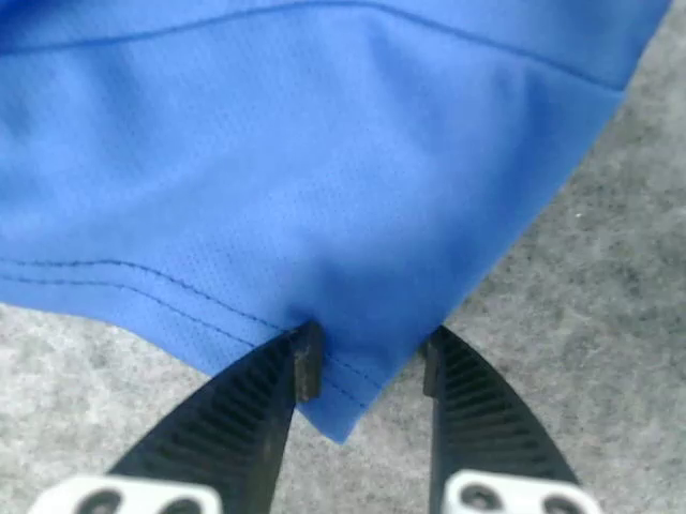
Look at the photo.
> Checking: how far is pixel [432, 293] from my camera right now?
115mm
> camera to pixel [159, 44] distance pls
100mm
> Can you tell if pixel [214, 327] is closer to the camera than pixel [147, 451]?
no
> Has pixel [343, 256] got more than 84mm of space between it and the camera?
yes
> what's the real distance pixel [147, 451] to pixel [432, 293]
67mm
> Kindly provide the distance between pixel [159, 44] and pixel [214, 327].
64mm
